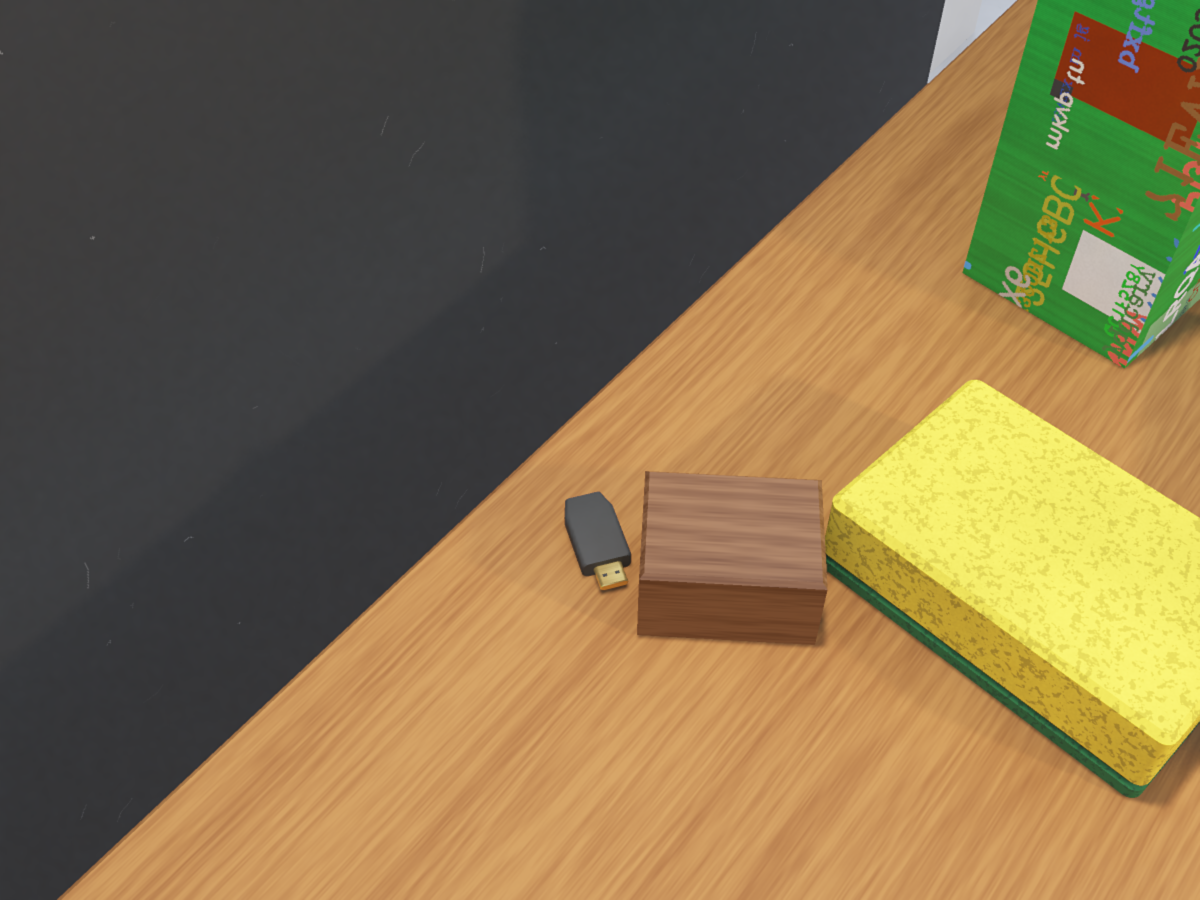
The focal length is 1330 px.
Operator: Along the viewing direction, how far away is the spot at pixel <255, 612>? Answer in a sentence.
Robot: That's 52.5 cm.
Operator: Compared with the spot at pixel <1068, 658>, is the plug at <597, 539> closer to the camera? Yes or no?
Robot: No
Operator: What's the distance to the block at <732, 558> from the camera position? Answer in a sentence.
Robot: The block at <732, 558> sits about 34.6 cm away.
Operator: the depth at the sponge at <1034, 578>? Tell me briefly.
Robot: Close to 34.0 cm.
Operator: how much further is the spot at pixel <63, 846> than the spot at pixel <962, 443> from the cam
Answer in a sentence.
Robot: The spot at pixel <63, 846> sits 12.7 cm further back.
Operator: What's the distance to the spot at pixel <100, 170> from the camera position? Tell me briefly.
Robot: Roughly 36.1 cm.
Operator: From where this photo was taken, how far away is the spot at pixel <71, 643>? Answer in a sentence.
Robot: It's about 44.5 cm away.
